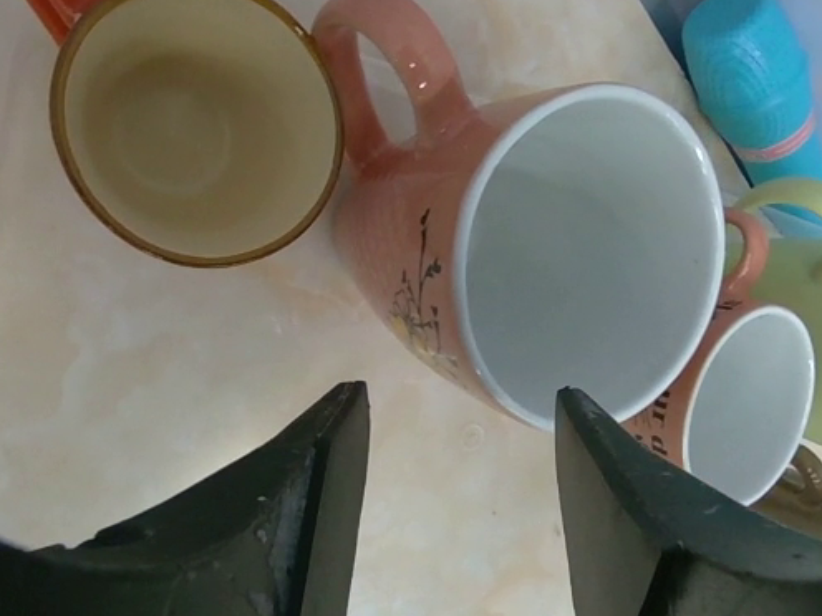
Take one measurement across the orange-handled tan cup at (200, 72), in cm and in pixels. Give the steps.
Real span ~ 6.0 cm
Opposite edges: (50, 115), (311, 41)
Span in the image = sqrt((311 - 50)**2 + (115 - 41)**2) = 271 px
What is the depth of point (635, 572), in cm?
7.6
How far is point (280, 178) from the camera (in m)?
0.19
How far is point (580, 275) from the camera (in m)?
0.21
